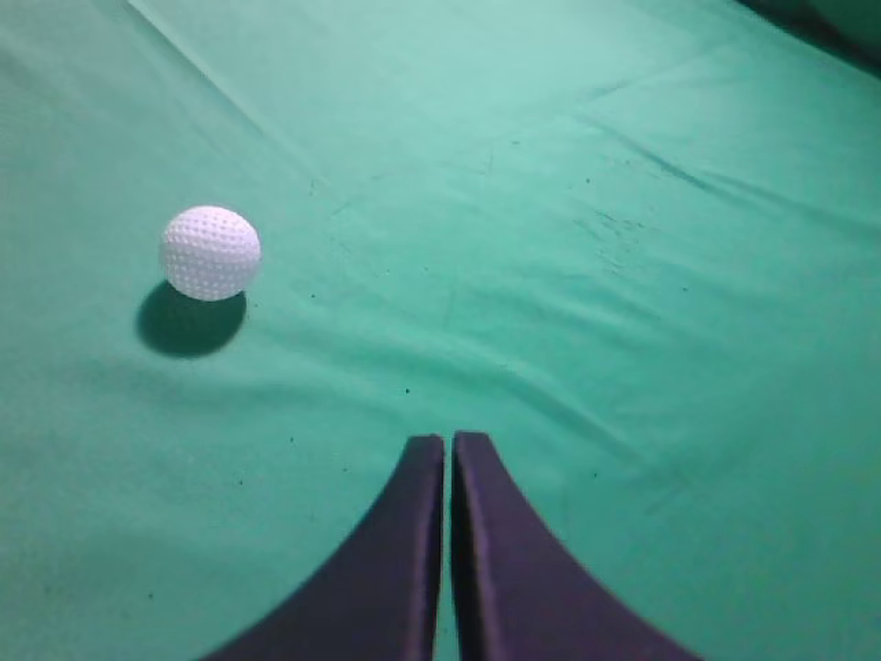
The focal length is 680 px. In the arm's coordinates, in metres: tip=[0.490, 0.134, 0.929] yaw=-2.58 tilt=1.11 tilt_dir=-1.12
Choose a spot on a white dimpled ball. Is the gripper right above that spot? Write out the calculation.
White dimpled ball: pixel (209, 244)
Spot straight below the gripper: below the picture
Offset right in the picture ≈ -0.077 m
Offset up in the picture ≈ 0.142 m
Picture right, in the arm's axes = (cos(yaw), sin(yaw)) = (cos(-2.58), sin(-2.58)) = (-0.846, -0.533)
Picture up, in the arm's axes = (-sin(yaw), cos(yaw)) = (0.533, -0.846)
Move = offset right × picture right + offset up × picture up = -0.077 × (-0.846, -0.533) + 0.142 × (0.533, -0.846) = (0.141, -0.079) m
New position = tip + move = (0.490, 0.134) + (0.141, -0.079) = (0.631, 0.055) m
Distance to move = √(0.141² + (-0.079)²) = 0.162 m
Lined up (within 0.02 m)? 0.162 ≥ 0.02, so no
